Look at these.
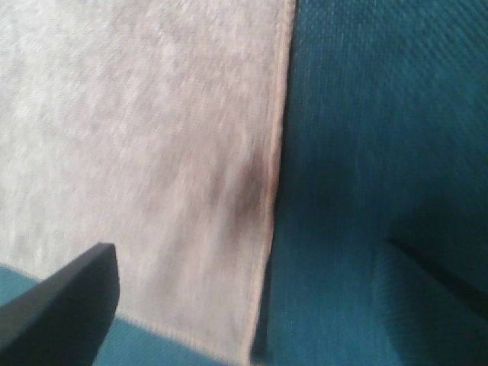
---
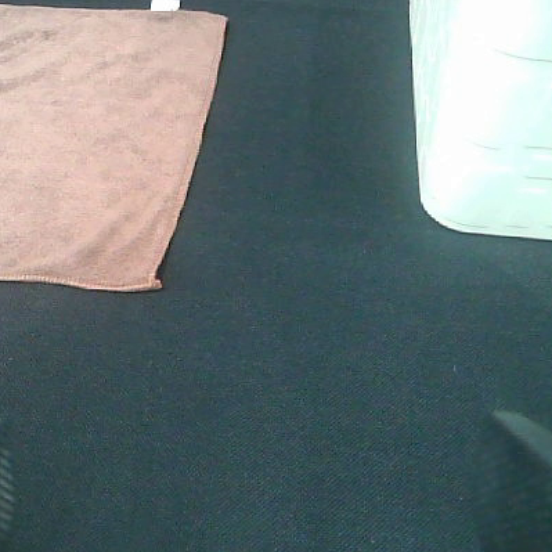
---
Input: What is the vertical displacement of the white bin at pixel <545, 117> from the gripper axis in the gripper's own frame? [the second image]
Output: Up: 0.9 inches
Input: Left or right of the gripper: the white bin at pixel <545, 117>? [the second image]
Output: Right
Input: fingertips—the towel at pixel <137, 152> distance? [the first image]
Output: 2.9 inches
